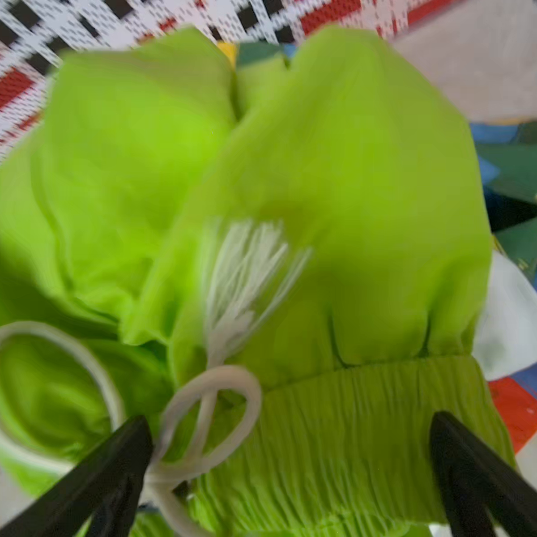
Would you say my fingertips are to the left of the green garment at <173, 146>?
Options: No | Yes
No
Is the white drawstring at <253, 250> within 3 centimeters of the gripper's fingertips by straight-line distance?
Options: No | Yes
No
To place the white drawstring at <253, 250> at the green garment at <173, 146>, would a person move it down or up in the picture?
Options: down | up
up
